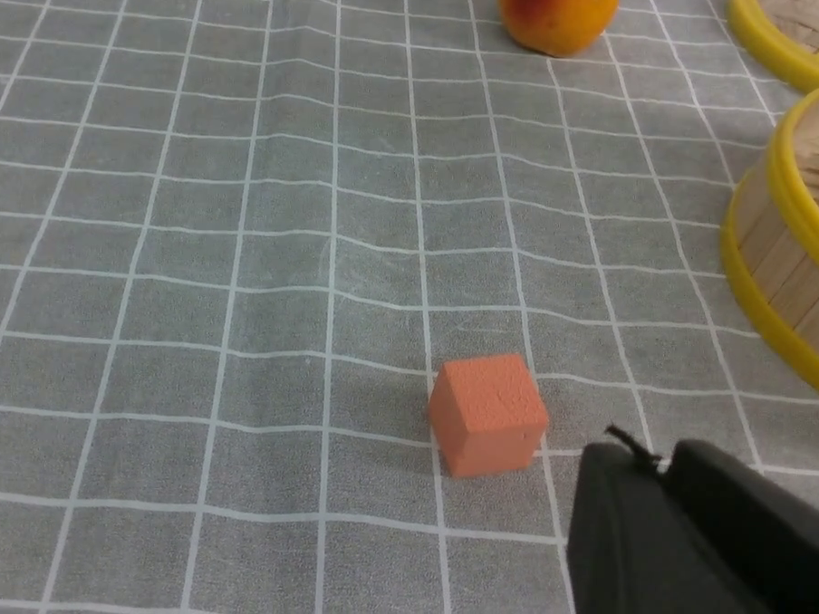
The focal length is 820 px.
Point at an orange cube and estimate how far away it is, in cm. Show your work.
Location: (487, 411)
Endpoints: (480, 358), (495, 473)
Size in pixels = sqrt((495 - 480)**2 + (473 - 358)**2) = 116 px
True size ~ 4.8 cm
Distance from the camera = focal length * true size / size in pixels = 820 * 4.8 / 116 = 33.9 cm
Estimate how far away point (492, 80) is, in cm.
53.3
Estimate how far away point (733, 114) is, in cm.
53.8
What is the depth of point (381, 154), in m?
0.477
